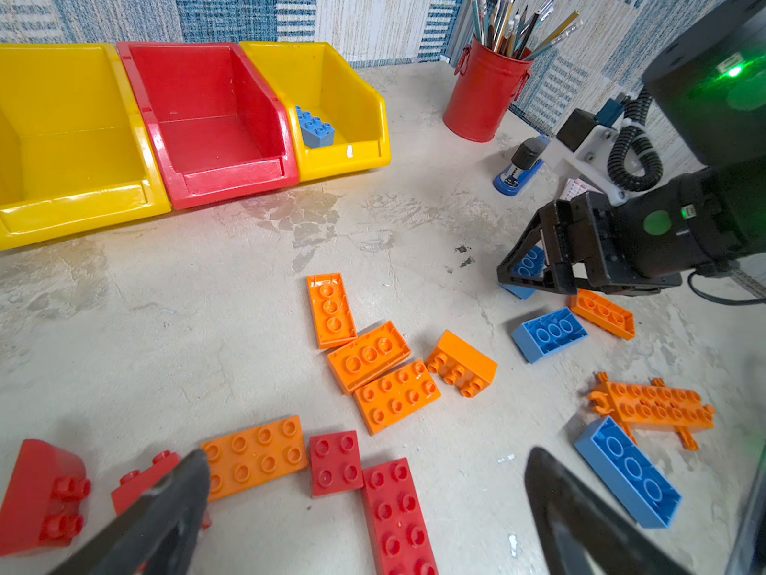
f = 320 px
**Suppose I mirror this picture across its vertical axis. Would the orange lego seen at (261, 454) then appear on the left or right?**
Right

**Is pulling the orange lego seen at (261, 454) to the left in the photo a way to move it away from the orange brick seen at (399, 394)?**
Yes

